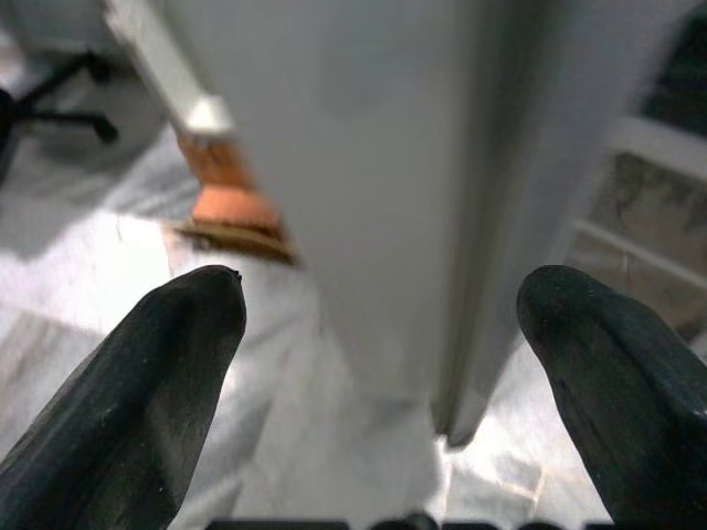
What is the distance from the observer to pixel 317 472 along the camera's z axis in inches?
29.47

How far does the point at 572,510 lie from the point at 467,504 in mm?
155

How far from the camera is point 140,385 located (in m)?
0.061

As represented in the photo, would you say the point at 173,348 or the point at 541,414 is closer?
the point at 173,348

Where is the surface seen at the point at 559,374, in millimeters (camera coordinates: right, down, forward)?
(40, 22, 87)

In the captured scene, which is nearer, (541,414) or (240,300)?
(240,300)

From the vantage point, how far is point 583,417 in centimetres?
7.9

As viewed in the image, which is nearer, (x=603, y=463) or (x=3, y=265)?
(x=603, y=463)

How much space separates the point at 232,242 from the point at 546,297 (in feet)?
3.050

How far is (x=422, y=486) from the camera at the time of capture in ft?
2.340

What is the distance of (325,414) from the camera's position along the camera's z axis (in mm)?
794

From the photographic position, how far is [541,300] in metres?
0.091

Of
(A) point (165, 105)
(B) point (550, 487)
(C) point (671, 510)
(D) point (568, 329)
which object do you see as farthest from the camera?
(A) point (165, 105)

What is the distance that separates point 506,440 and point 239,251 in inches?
25.30

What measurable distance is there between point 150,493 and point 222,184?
97.8 cm

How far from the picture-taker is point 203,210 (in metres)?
0.963

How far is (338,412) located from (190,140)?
0.588 metres

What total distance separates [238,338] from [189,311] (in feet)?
0.095

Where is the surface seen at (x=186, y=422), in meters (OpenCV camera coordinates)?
(-0.028, 0.026, 0.074)

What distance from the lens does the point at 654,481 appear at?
62 millimetres

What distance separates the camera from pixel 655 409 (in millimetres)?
60

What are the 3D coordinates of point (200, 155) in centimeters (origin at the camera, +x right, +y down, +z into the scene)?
(-31.7, -22.4, 91.3)

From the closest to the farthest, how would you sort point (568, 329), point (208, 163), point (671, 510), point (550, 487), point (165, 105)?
point (671, 510) → point (568, 329) → point (550, 487) → point (165, 105) → point (208, 163)
